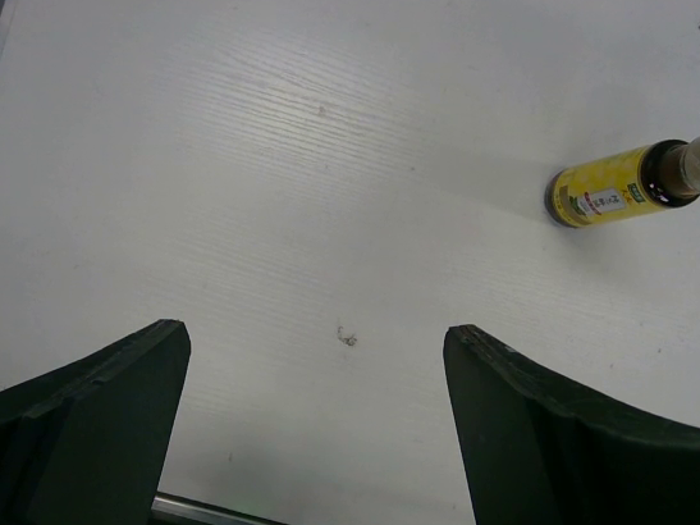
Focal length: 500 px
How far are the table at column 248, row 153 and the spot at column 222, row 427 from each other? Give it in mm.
~190 mm
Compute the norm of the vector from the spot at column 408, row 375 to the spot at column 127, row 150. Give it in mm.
~249 mm
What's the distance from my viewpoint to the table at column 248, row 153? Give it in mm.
~345 mm
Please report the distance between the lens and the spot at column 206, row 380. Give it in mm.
~339 mm
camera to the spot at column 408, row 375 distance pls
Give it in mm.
~353 mm
